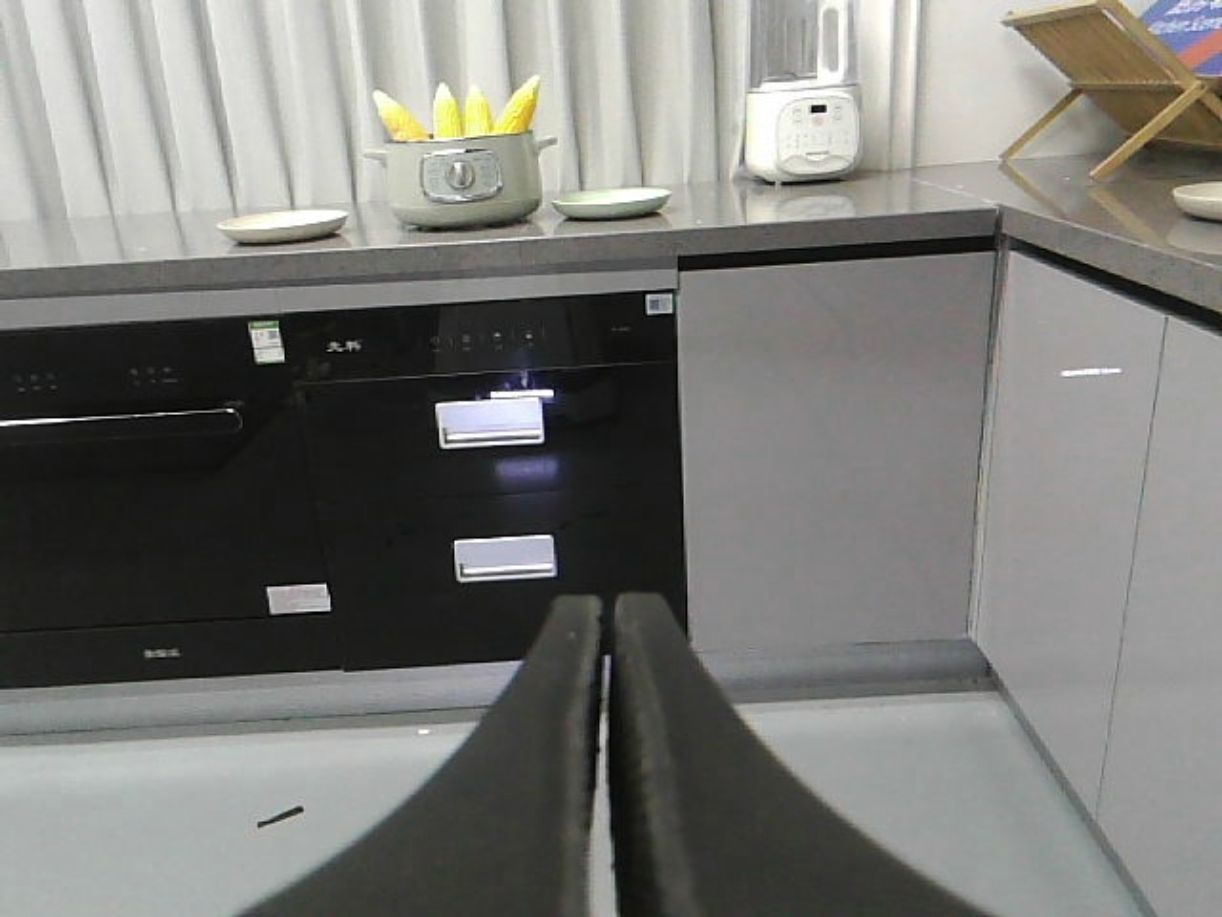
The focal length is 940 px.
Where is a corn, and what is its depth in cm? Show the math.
Location: (516, 119)
Edges: (507, 133), (539, 81)
Span in pixels = sqrt((539 - 507)^2 + (133 - 81)^2) = 61 px
Physical span: about 9.4 cm
Depth = focal length * physical span / span in pixels = 940 * 9.4 / 61 = 144.9 cm
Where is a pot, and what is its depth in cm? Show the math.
Location: (461, 180)
Edges: (459, 139), (465, 225)
Span in pixels = sqrt((465 - 459)^2 + (225 - 139)^2) = 86 px
Physical span: about 12.5 cm
Depth = focal length * physical span / span in pixels = 940 * 12.5 / 86 = 136.6 cm
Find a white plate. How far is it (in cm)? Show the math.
Location: (281, 224)
Edges: (218, 226), (340, 226)
Span in pixels = 340 - 218 = 122 px
Physical span: about 19.2 cm
Depth = focal length * physical span / span in pixels = 940 * 19.2 / 122 = 147.9 cm
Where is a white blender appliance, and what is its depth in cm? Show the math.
Location: (804, 104)
Edges: (749, 91), (858, 91)
Span in pixels = 858 - 749 = 109 px
Physical span: about 19.6 cm
Depth = focal length * physical span / span in pixels = 940 * 19.6 / 109 = 169.0 cm
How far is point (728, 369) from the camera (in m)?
1.441
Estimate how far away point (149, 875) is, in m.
1.354
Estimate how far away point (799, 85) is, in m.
1.716
